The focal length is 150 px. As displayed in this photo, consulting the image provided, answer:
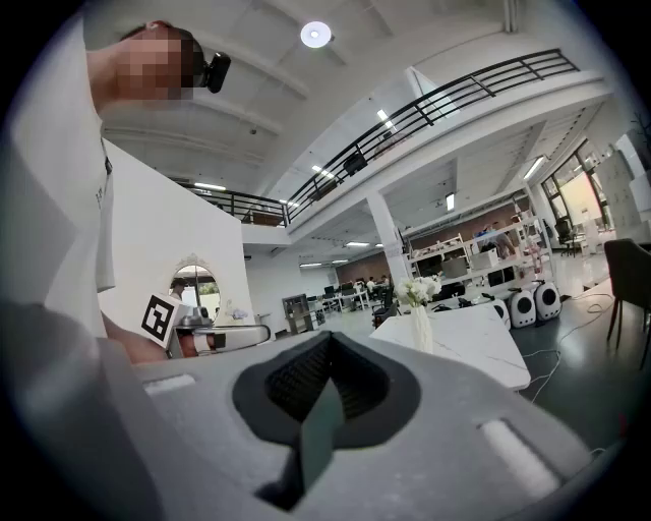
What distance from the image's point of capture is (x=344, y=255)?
5.787 meters

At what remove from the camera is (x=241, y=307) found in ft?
4.463

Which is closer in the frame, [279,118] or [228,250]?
[228,250]

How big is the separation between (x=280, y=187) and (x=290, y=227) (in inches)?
160.61

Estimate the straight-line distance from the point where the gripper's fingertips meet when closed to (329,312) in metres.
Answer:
6.102

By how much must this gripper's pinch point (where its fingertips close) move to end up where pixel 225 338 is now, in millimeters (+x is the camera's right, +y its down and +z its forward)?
(-138, 61, 72)

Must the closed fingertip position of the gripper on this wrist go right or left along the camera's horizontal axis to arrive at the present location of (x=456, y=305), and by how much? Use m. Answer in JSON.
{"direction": "right", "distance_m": 1.752}

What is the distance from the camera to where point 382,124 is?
7.412 feet

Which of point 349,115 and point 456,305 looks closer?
point 456,305

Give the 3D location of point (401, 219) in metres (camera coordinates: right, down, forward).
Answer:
(2.145, -1.125, 4.240)

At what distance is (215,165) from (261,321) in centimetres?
578.0

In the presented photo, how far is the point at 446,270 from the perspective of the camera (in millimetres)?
1888

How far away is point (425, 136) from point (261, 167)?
5656 millimetres

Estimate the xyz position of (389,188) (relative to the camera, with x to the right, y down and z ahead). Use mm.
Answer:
(987, -1120, 2302)

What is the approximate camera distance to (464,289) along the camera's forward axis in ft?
9.265

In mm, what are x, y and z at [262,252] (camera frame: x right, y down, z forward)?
(-2044, -143, 4600)

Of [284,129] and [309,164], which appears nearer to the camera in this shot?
[284,129]

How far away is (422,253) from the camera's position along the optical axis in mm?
2120

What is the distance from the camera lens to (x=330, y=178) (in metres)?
3.589

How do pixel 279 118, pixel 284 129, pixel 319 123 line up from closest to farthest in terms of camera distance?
pixel 319 123 < pixel 279 118 < pixel 284 129

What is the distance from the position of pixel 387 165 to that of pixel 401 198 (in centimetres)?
142.5

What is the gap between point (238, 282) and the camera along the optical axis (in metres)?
1.419

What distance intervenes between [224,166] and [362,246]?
20.179 feet

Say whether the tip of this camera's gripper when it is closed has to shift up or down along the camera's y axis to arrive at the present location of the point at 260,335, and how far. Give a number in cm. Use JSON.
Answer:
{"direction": "down", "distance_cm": 6.0}

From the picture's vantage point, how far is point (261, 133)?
160.81 inches

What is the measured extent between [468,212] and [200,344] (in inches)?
110.29

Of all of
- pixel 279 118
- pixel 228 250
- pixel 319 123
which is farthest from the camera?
pixel 279 118
